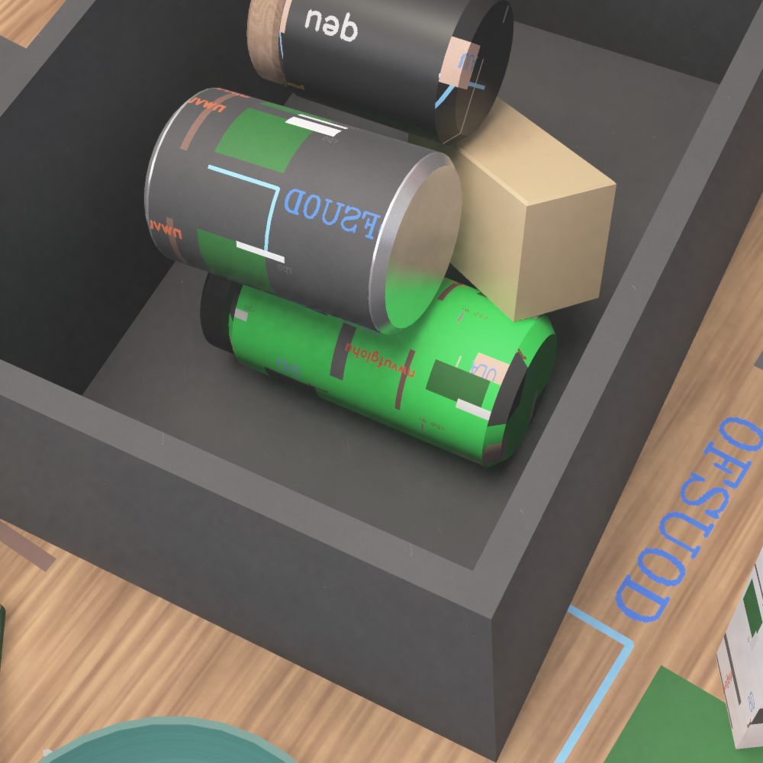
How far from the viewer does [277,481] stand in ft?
1.95

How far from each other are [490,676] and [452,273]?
26.1 cm

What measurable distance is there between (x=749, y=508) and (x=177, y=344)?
10.89 inches

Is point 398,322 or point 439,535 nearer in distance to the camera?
point 398,322

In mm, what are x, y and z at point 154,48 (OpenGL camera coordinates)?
(-99, 145, -571)

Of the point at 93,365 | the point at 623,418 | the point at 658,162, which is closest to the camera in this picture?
the point at 623,418

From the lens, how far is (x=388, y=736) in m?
0.54

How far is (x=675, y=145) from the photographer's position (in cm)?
67.0

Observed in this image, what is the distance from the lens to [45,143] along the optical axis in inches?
20.66

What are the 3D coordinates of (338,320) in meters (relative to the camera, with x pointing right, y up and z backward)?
(-0.018, 0.026, -0.555)

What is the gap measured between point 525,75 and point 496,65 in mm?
166

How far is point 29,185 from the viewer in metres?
0.53

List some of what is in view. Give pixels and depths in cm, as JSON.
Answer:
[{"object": "block", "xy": [528, 216], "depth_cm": 51.5}, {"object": "can", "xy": [304, 207], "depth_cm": 49.2}]

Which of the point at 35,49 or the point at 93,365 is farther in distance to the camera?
the point at 93,365

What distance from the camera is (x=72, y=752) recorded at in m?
0.50

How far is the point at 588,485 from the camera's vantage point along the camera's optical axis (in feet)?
1.53

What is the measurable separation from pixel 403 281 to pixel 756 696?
20.0cm

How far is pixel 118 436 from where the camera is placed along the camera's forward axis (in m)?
0.42
